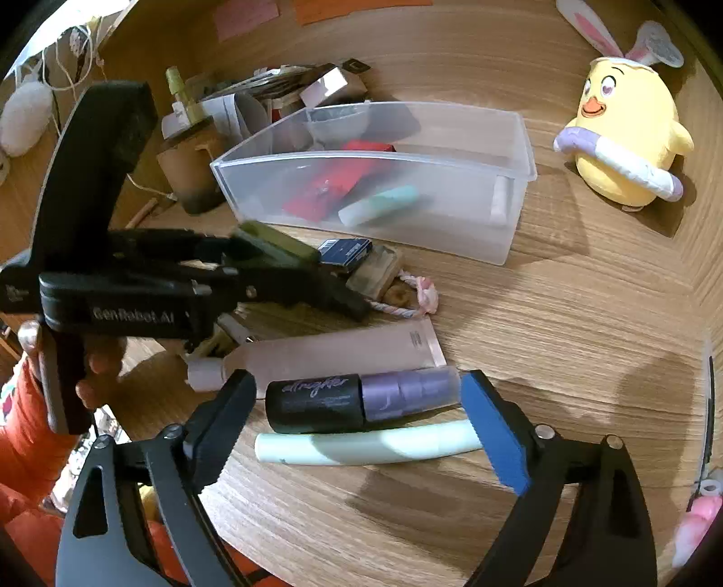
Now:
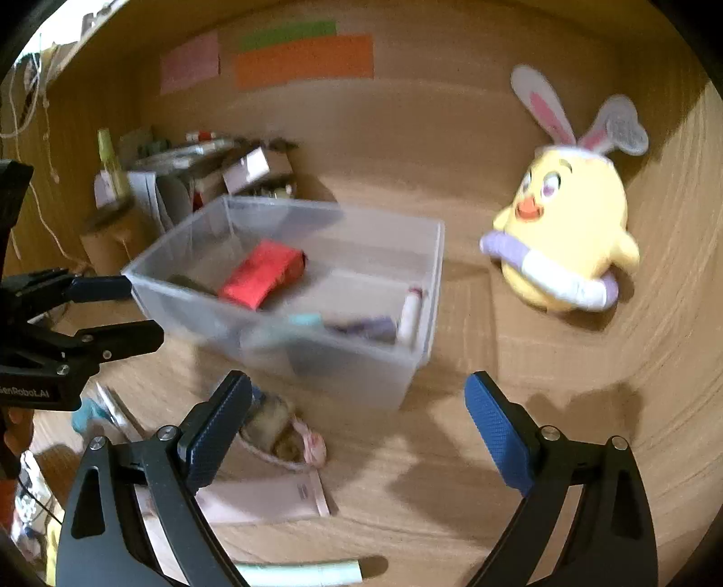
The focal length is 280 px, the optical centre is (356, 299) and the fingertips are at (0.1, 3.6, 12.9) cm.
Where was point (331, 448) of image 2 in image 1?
[442, 298]
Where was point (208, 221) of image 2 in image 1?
[288, 136]
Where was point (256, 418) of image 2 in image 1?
[361, 267]
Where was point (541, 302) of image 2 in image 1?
[616, 193]
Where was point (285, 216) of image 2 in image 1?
[368, 122]
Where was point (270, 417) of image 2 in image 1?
[376, 265]
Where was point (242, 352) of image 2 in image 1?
[342, 224]
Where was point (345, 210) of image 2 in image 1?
[428, 106]
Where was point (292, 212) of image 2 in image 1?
[377, 112]
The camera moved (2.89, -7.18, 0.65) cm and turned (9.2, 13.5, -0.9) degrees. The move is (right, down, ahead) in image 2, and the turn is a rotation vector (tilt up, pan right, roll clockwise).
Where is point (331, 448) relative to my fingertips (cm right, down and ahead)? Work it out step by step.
Match in image 1: (442, 298)
Lens distortion: too large to triangulate
Depth by eye: about 16.6 cm
Right of the camera: about -1.6 cm
Down from the camera: about 9.9 cm
From the fingertips = (right, down, depth) - fingertips = (-1.6, 9.9, 16.6) - (0.1, 3.6, 12.9) = (-1.7, 6.3, 3.7) cm
Between the fingers? no
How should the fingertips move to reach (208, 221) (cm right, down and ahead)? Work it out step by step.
Match in image 1: (288, 136)
Lens distortion: too large to triangulate
Depth by eye: about 27.8 cm
Right of the camera: about -16.8 cm
Down from the camera: about -8.9 cm
From the fingertips = (right, down, depth) - fingertips = (-16.8, -8.9, 27.8) - (0.1, 3.6, 12.9) = (-16.9, -12.5, 14.9) cm
Between the fingers? no
